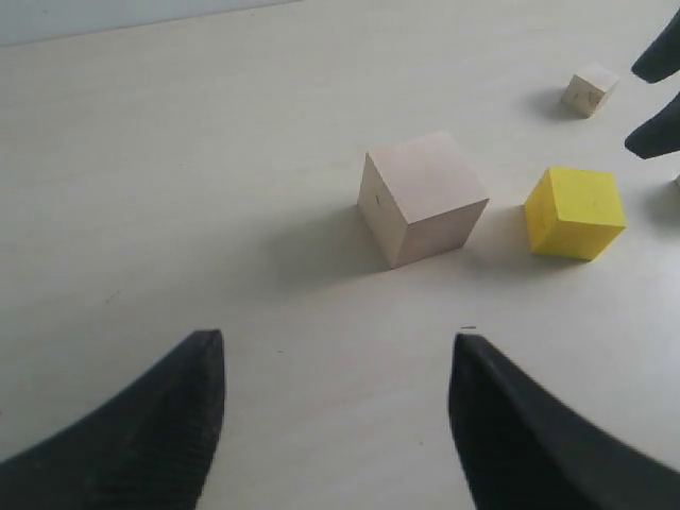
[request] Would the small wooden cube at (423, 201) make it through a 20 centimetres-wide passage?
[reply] Yes
